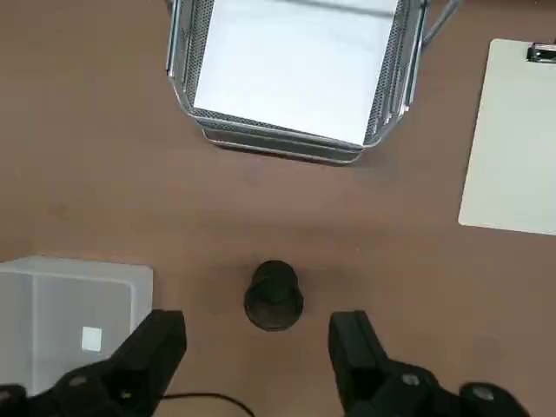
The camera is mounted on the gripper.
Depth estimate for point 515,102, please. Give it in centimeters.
55.7 cm, roughly.
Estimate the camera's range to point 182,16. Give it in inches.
That's 14.8 in.
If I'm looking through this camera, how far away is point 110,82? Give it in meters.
Depth: 0.558 m.
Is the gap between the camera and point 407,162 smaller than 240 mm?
No.
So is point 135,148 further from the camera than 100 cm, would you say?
No.
